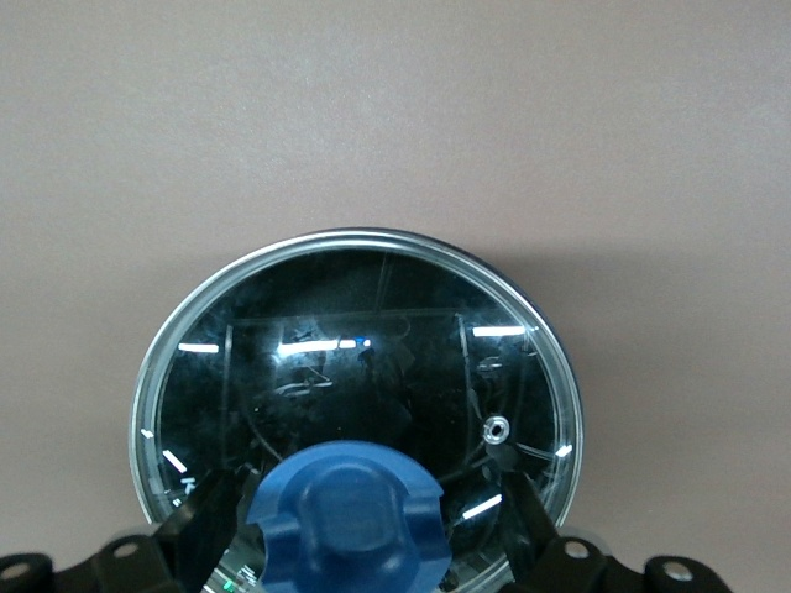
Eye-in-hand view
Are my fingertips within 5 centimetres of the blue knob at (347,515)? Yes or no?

Yes.

